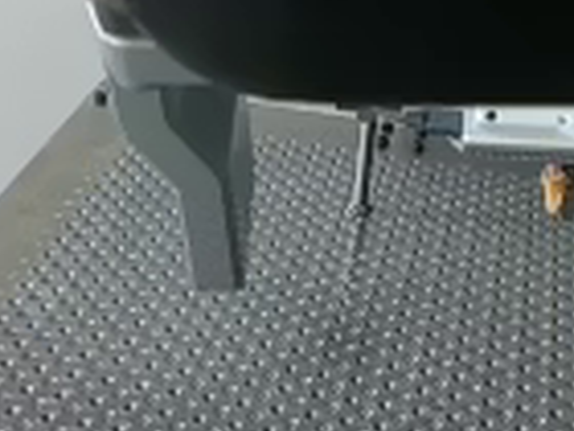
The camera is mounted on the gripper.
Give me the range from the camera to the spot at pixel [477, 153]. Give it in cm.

Approx. 102 centimetres

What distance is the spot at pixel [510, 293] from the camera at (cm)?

Approx. 84 centimetres

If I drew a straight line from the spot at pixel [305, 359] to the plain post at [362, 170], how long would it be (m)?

Approx. 0.19 metres

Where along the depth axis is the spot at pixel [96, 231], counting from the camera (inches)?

Approx. 34 inches

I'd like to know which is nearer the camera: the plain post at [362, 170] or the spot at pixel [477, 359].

The spot at pixel [477, 359]

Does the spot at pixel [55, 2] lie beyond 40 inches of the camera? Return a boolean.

True

